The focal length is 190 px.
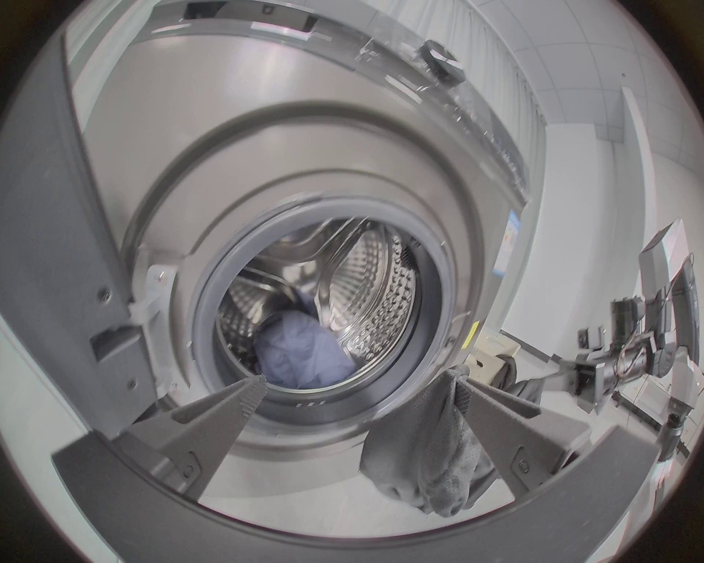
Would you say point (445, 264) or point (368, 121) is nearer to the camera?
point (368, 121)

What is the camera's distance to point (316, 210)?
0.454 ft

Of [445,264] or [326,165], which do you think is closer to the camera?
[326,165]

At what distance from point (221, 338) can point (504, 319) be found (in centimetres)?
254.5

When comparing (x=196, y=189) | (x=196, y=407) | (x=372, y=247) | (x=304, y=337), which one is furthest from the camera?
(x=372, y=247)

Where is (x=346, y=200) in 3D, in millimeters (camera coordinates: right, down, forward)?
(-4, -64, 145)

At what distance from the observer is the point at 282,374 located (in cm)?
36.4

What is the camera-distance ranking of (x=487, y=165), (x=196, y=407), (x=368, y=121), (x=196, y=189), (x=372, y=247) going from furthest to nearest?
(x=372, y=247) → (x=487, y=165) → (x=368, y=121) → (x=196, y=189) → (x=196, y=407)

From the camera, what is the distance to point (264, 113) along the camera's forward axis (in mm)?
98

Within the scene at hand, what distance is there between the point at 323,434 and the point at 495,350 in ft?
3.22

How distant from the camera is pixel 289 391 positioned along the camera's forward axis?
28.3 centimetres

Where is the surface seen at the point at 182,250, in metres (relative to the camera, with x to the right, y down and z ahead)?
(-0.125, -0.023, 0.111)

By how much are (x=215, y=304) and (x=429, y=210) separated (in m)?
0.22

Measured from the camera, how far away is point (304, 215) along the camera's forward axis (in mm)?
136

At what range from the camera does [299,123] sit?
11.5cm

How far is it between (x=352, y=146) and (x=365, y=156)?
0.01 meters

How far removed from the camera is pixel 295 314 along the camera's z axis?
1.405ft

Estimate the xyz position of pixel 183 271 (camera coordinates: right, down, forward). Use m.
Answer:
(-0.125, -0.007, 0.114)

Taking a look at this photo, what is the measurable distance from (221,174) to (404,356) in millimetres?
347

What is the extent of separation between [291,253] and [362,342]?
1.039ft

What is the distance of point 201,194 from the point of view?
0.348 ft

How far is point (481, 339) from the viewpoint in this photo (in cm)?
87.7

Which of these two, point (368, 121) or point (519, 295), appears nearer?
point (368, 121)
